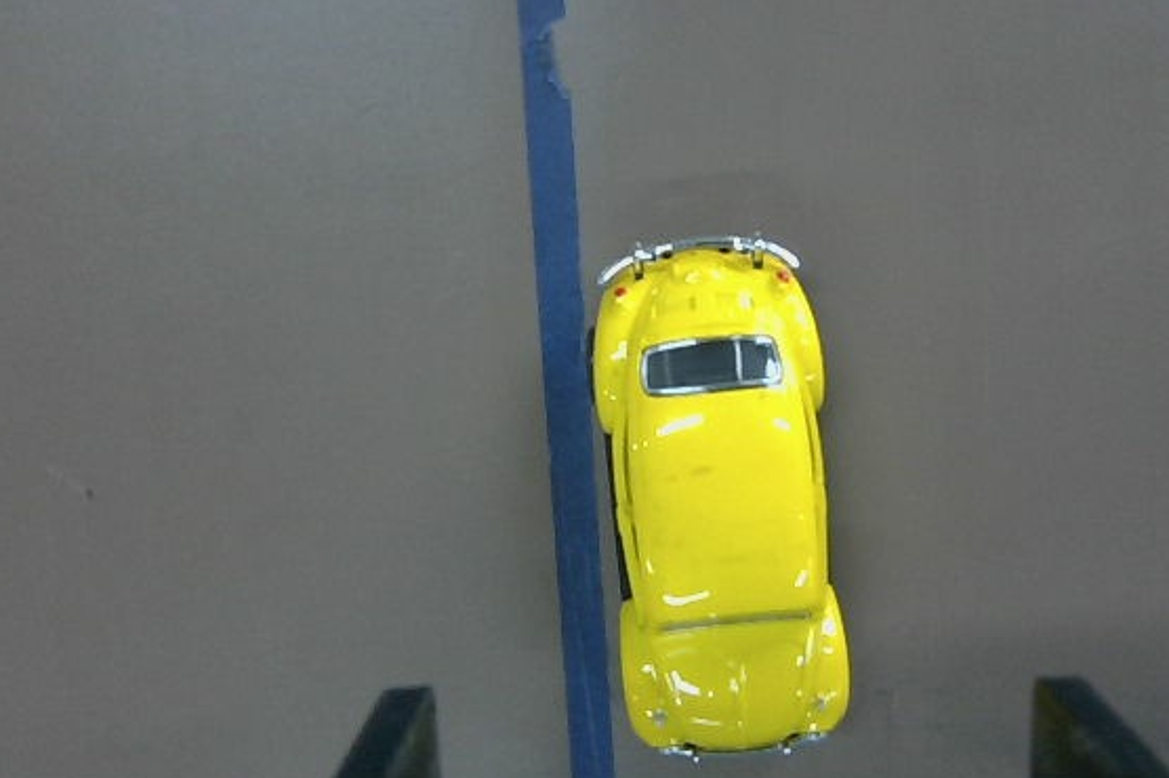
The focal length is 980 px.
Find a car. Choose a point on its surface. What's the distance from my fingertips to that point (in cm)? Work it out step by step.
Where the fingertips would meet: pixel (728, 703), depth ≈ 16.0 cm
Car: pixel (705, 339), depth ≈ 18.8 cm
Forward = object depth - fingertip depth = 18.8 - 16.0 = 2.8 cm
Right of the fingertips ≈ -0.2 cm
Down from the fingertips ≈ -6.0 cm
Total distance = √(forward² + right² + down²) = √(2.8² + (-0.2)² + (-6.0)²) = 6.6 cm
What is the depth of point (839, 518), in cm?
22.0
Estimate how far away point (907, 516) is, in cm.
21.9
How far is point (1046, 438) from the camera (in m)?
0.215
